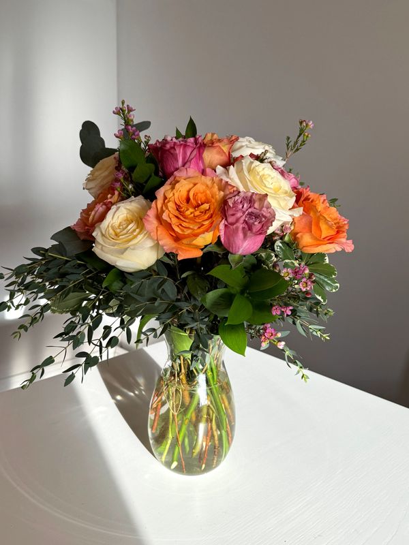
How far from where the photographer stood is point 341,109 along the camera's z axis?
1.70 meters

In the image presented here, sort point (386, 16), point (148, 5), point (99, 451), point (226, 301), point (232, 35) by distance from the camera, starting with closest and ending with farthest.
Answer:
1. point (226, 301)
2. point (99, 451)
3. point (386, 16)
4. point (232, 35)
5. point (148, 5)

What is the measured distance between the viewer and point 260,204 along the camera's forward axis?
22.4 inches

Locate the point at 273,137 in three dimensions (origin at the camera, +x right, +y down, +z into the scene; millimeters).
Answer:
(261, -516, 1917)

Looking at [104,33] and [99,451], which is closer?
[99,451]

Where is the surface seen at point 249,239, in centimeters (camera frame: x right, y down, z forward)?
(5, -4, 57)

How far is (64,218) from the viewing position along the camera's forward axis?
247 cm

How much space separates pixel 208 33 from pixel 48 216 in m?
1.11

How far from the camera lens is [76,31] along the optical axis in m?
2.36

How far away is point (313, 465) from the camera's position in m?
0.83

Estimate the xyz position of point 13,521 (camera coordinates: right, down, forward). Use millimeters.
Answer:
(-262, 341, 689)

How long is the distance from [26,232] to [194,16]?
1.23 m

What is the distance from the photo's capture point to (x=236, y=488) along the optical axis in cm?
77

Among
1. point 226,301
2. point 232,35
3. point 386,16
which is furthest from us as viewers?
point 232,35

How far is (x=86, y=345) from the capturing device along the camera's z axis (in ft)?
7.50

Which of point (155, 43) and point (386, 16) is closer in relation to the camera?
point (386, 16)

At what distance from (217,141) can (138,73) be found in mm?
2045

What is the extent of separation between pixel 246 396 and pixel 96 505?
0.41 m

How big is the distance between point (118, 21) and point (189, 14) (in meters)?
0.50

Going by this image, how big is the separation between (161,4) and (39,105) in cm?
74

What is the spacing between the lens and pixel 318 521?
706 mm

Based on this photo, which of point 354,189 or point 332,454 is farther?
point 354,189

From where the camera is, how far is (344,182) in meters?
1.73
